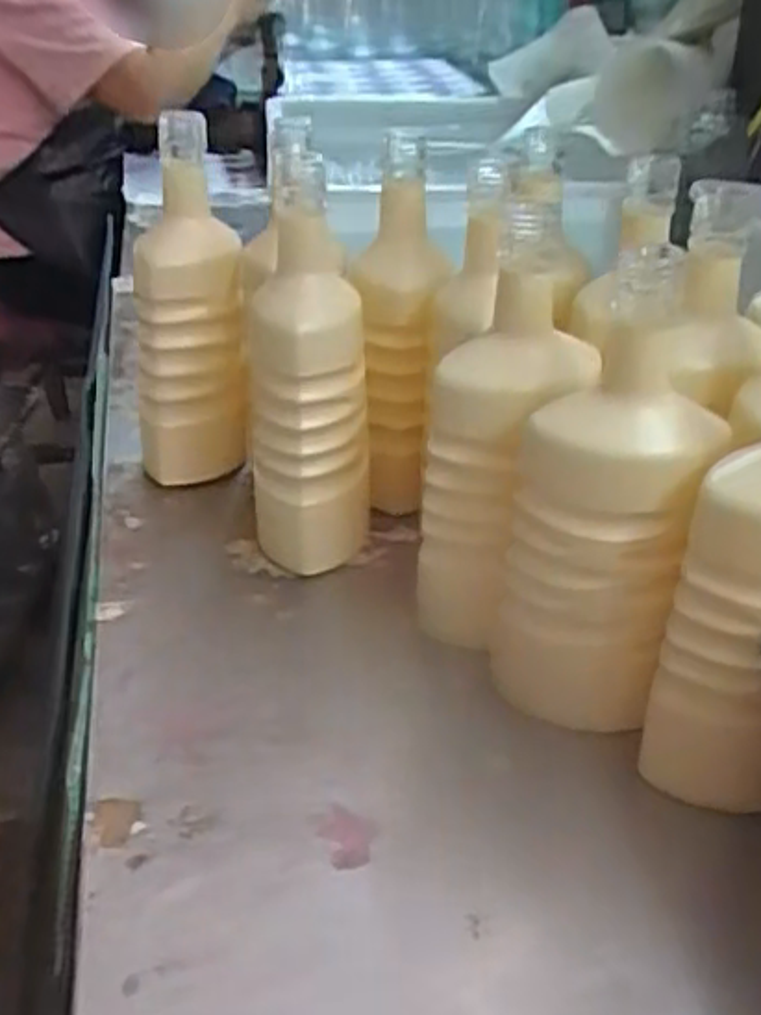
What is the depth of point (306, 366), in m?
0.622
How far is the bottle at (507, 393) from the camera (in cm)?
58.9
